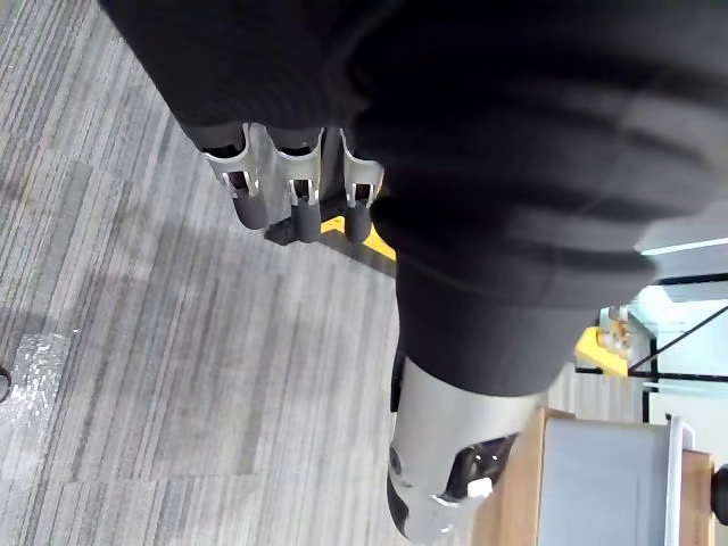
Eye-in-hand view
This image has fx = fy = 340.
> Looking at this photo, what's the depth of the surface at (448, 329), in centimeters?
approx. 7.0 cm
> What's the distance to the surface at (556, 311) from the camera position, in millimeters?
approx. 63 mm
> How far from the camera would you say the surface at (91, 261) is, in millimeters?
approx. 517 mm
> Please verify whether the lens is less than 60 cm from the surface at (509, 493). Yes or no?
no
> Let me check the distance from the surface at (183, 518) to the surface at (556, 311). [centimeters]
approx. 71.4 cm
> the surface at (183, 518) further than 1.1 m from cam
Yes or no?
no
